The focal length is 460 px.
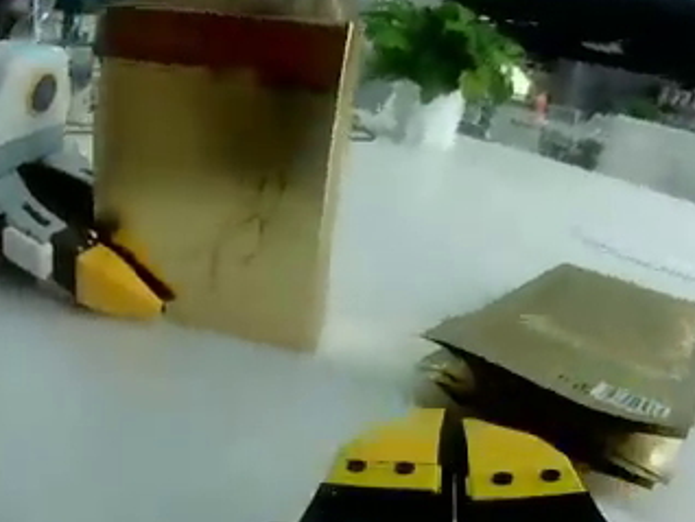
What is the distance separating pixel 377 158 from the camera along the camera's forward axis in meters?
0.75

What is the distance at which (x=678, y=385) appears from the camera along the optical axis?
6.28 inches

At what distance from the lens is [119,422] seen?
0.526 feet

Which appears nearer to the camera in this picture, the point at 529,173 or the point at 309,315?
the point at 309,315

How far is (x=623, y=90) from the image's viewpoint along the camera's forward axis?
473.0 centimetres

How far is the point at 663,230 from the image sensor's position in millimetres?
545

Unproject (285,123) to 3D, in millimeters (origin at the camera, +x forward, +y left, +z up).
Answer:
(184, 27, 55)

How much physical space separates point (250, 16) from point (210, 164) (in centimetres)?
6.5

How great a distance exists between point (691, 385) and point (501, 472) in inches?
5.40

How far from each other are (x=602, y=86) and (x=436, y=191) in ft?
18.55

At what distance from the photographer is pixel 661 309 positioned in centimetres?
23.4

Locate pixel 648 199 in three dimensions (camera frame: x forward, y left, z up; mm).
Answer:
(775, -588, 110)

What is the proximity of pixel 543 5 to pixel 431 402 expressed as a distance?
241.71 inches

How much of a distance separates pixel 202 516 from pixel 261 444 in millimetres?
42

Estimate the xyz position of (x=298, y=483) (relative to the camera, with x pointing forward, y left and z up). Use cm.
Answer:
(15.0, 2.1, -7.8)

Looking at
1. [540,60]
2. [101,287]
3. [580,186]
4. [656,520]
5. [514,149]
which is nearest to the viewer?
[656,520]

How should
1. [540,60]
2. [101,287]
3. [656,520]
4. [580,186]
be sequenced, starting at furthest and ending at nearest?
[540,60], [580,186], [101,287], [656,520]

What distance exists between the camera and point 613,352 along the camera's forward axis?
0.619 feet

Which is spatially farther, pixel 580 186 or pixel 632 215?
pixel 580 186

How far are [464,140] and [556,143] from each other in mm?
2710

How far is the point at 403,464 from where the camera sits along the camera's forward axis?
87mm

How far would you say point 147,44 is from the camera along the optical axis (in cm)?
17.8

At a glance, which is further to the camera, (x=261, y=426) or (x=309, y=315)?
(x=309, y=315)
